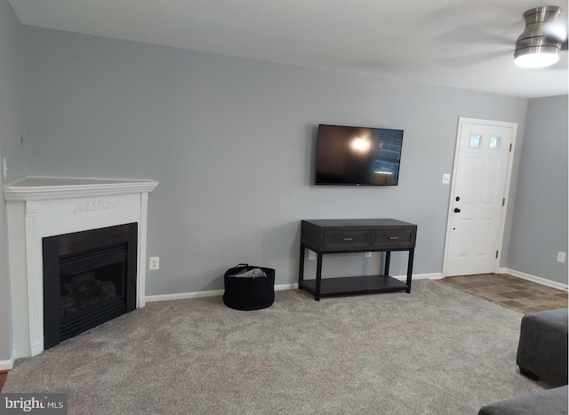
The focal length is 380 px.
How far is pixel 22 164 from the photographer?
2.91 meters

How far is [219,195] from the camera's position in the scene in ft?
12.0

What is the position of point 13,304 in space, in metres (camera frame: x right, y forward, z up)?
(-1.74, 2.46, -0.62)

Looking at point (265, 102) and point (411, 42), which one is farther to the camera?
point (265, 102)

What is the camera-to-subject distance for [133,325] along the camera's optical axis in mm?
3021

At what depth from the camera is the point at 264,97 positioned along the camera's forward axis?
3.69m

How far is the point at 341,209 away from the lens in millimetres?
4164

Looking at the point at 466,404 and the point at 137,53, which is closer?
the point at 466,404

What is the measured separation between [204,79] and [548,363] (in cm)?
339

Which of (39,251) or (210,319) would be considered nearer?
(39,251)

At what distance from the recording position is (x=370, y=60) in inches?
137

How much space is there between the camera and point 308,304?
3.65 meters

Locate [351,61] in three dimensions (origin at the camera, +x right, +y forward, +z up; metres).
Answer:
(0.62, 3.54, 1.35)

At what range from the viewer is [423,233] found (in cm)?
459

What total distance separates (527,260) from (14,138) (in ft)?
18.6

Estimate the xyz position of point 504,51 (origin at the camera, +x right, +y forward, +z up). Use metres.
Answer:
(1.72, 3.00, 1.22)

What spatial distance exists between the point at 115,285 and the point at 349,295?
2211 mm

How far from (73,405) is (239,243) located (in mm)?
2012

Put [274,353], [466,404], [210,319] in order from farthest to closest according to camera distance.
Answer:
1. [210,319]
2. [274,353]
3. [466,404]

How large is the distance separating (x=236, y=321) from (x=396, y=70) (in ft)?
9.28

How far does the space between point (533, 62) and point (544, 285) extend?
340 centimetres

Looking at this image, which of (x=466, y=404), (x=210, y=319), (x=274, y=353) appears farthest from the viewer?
(x=210, y=319)

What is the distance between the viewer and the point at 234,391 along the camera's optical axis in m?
2.23
